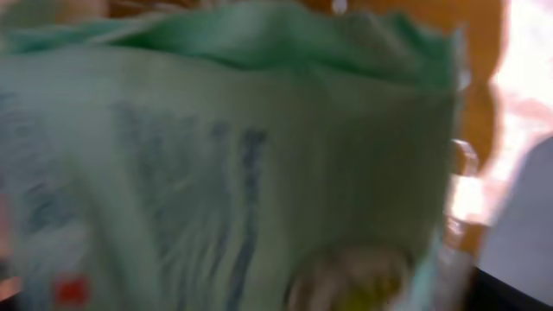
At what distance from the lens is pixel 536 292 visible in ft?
0.33

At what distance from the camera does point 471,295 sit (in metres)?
0.07

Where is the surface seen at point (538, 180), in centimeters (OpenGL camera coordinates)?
(7.9, -0.8, -8.4)

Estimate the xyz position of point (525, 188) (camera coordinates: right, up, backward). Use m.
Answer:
(0.077, -0.010, -0.087)

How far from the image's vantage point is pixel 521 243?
93mm

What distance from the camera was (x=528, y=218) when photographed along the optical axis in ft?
0.29

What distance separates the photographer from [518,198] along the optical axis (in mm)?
88

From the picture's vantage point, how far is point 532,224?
90 millimetres

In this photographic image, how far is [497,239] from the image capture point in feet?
0.31

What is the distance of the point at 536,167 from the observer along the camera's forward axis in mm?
83

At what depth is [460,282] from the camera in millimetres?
72

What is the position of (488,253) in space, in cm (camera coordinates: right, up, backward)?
(7.3, -3.4, -9.7)
